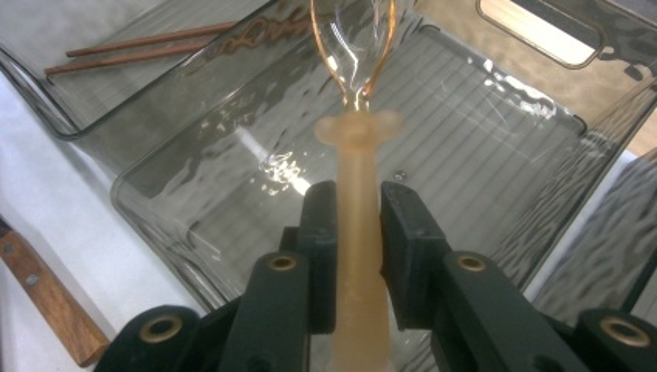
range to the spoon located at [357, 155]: 8.4 centimetres
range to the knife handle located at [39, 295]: 19.3 centimetres
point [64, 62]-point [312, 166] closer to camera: point [312, 166]
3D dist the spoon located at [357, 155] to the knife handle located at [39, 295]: 21.7 centimetres
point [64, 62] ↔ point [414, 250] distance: 32.2 centimetres
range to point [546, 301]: 18.7 centimetres
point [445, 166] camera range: 23.1 centimetres
